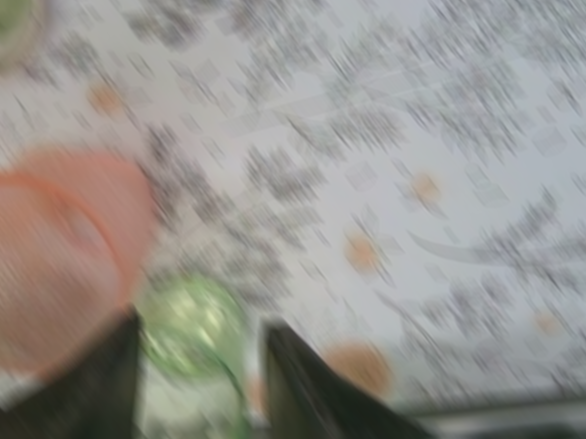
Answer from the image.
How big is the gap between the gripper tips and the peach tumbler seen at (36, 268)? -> around 6 inches
